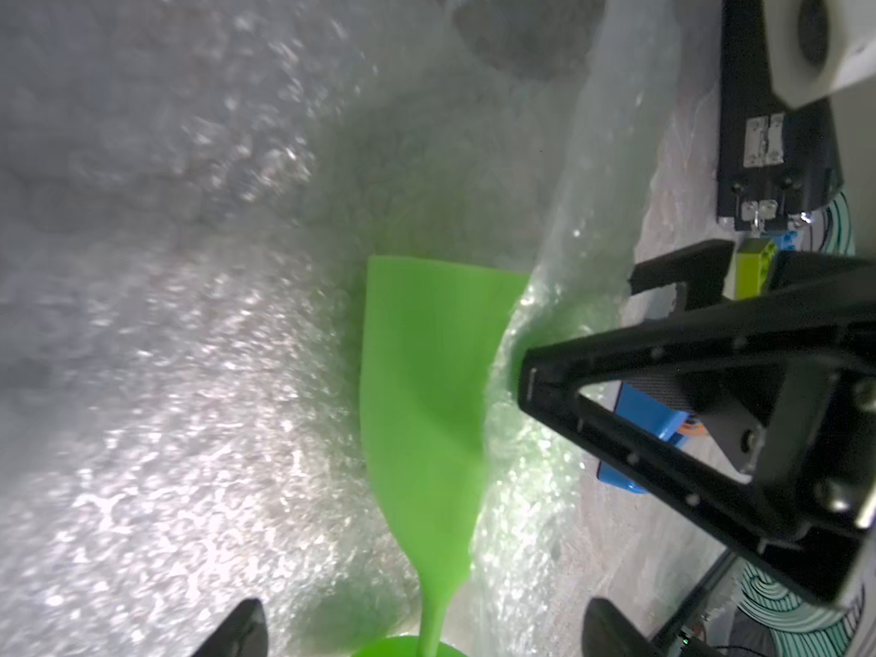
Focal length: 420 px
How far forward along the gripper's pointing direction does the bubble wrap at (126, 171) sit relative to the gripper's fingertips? 5.9cm
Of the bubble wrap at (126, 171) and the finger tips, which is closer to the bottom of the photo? the finger tips
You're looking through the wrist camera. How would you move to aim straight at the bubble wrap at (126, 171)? 7.9cm left, 8.1cm up
